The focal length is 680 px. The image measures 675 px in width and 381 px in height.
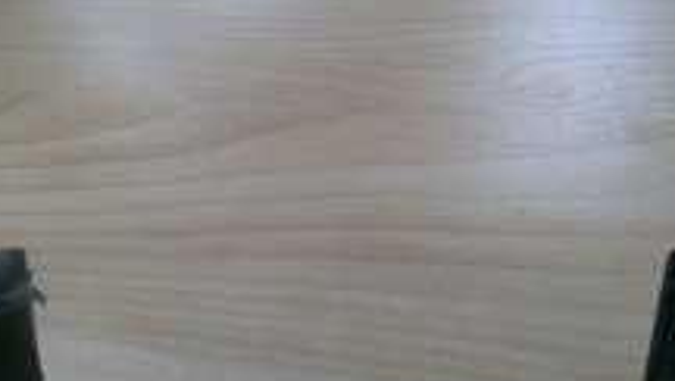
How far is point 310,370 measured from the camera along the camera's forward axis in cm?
13.5

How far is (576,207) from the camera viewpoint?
0.161 m

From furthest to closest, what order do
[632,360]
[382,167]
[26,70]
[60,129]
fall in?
[26,70], [60,129], [382,167], [632,360]

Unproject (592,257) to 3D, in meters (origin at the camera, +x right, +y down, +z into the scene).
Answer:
(0.055, 0.015, 0.150)

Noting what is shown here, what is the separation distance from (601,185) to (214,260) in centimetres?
9.3

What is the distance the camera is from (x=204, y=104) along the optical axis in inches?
8.07

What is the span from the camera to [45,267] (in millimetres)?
163

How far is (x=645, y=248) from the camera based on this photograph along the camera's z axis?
151 millimetres

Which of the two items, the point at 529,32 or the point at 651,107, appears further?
the point at 529,32

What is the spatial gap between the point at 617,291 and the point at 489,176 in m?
0.042

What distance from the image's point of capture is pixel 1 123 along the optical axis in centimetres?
21.1

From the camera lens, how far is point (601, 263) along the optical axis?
14.9 cm

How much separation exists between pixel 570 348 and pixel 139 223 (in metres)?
0.105

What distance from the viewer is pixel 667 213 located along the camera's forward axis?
157 millimetres

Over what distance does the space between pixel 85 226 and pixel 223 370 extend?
0.201ft

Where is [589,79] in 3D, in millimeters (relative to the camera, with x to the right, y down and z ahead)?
(69, -30, 195)

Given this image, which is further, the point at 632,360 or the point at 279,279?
the point at 279,279

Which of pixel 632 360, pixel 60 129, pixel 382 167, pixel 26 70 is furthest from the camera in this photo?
pixel 26 70

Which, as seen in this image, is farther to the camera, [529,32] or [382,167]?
[529,32]

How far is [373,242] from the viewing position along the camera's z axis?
0.522 ft

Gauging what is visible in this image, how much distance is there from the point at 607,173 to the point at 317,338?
0.269ft

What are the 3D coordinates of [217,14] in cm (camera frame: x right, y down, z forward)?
(-4.3, -6.2, 24.4)

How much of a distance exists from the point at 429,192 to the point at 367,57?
2.45 inches
